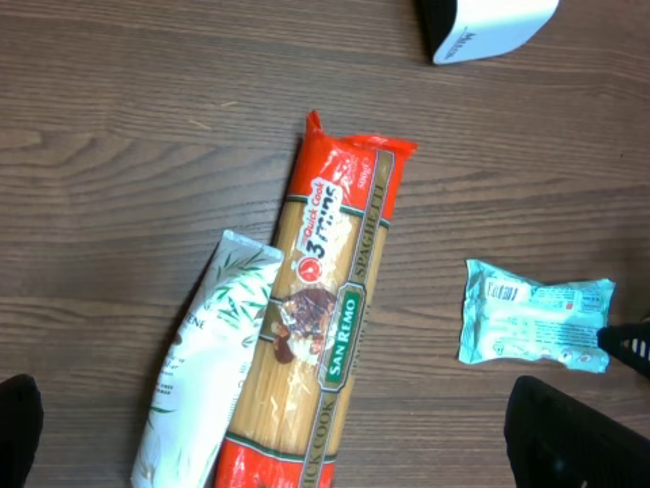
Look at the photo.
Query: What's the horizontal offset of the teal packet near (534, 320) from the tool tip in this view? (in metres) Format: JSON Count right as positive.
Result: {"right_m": 0.214}
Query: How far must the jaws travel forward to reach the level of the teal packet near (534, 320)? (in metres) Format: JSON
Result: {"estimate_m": 0.218}
